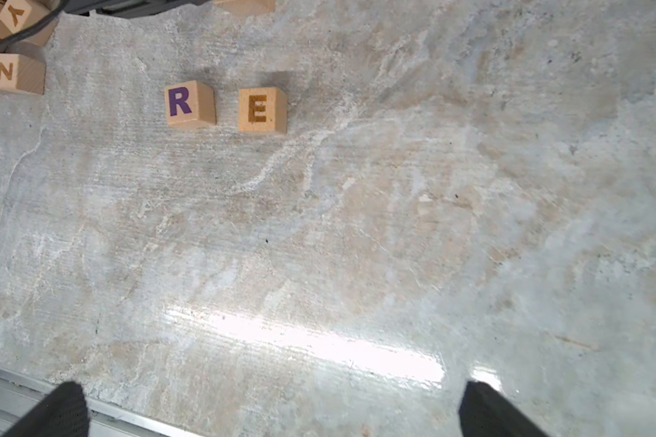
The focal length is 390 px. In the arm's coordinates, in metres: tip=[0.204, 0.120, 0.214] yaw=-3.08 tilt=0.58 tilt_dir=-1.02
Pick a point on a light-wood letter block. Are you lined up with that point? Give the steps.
Light-wood letter block: at (190, 98)
Spot straight below the gripper: (365, 264)
Gap right in the image ~ -0.130 m
Gap up in the image ~ 0.115 m
Image right, in the arm's axes = (cos(yaw), sin(yaw)) = (cos(-3.08), sin(-3.08)) = (-0.998, -0.062)
Image up, in the arm's axes = (-sin(yaw), cos(yaw)) = (0.062, -0.998)
Move = gap right * image right + gap up * image up = -0.130 * (-0.998, -0.062) + 0.115 * (0.062, -0.998) = (0.137, -0.107) m
Goal = tip + move = (0.204, 0.120) + (0.137, -0.107) = (0.341, 0.013) m
Distance to move = sqrt(0.137**2 + (-0.107)**2) = 0.174 m
Lined up (within 0.02 m)? 0.174 >= 0.02, so no
